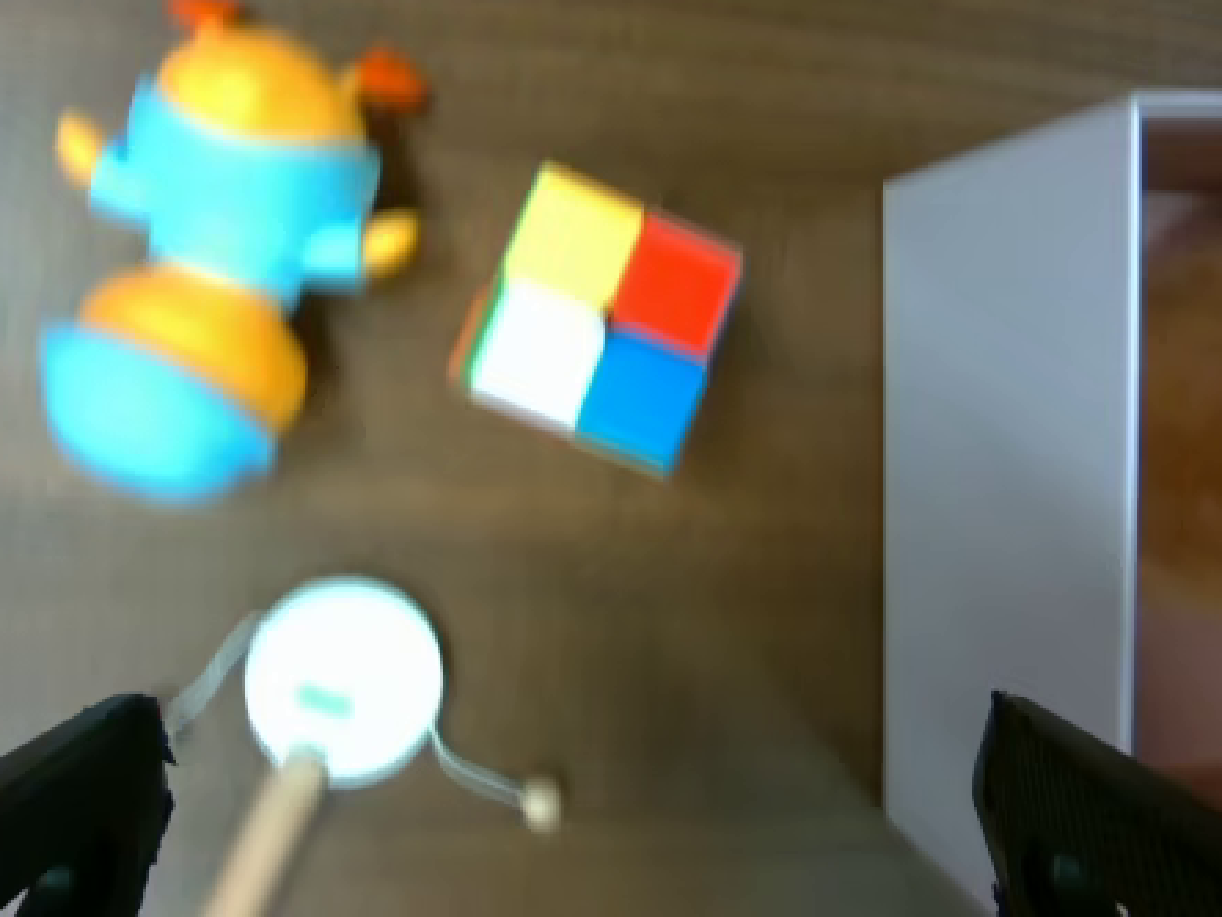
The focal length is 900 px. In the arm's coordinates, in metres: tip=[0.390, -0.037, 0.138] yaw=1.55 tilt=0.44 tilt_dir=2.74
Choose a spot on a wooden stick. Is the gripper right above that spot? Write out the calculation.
Wooden stick: at (268, 838)
Going straight down, the gripper lands at: (474, 519)
Gap right in the image ≈ -0.051 m
Gap up in the image ≈ -0.078 m
Image right, in the arm's axes = (cos(yaw), sin(yaw)) = (cos(1.55), sin(1.55)) = (0.021, 1.000)
Image up, in the arm's axes = (-sin(yaw), cos(yaw)) = (-1.000, 0.021)
Move = gap right * image right + gap up * image up = -0.051 * (0.021, 1.000) + (-0.078) * (-1.000, 0.021) = (0.077, -0.053) m
New position = tip + move = (0.390, -0.037) + (0.077, -0.053) = (0.467, -0.090) m
Distance to move = sqrt(0.077^2 + (-0.053)^2) = 0.093 m
Lined up (within 0.02 m)? 0.093 >= 0.02, so no
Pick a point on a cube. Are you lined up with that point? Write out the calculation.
Cube: at (604, 318)
Going straight down, the gripper lands at: (474, 519)
Gap right in the image ≈ 0.025 m
Gap up in the image ≈ 0.052 m
Image right, in the arm's axes = (cos(yaw), sin(yaw)) = (cos(1.55), sin(1.55)) = (0.021, 1.000)
Image up, in the arm's axes = (-sin(yaw), cos(yaw)) = (-1.000, 0.021)
Move = gap right * image right + gap up * image up = 0.025 * (0.021, 1.000) + 0.052 * (-1.000, 0.021) = (-0.051, 0.026) m
New position = tip + move = (0.390, -0.037) + (-0.051, 0.026) = (0.339, -0.011) m
Distance to move = sqrt((-0.051)^2 + 0.026^2) = 0.057 m
Lined up (within 0.02 m)? 0.057 >= 0.02, so no
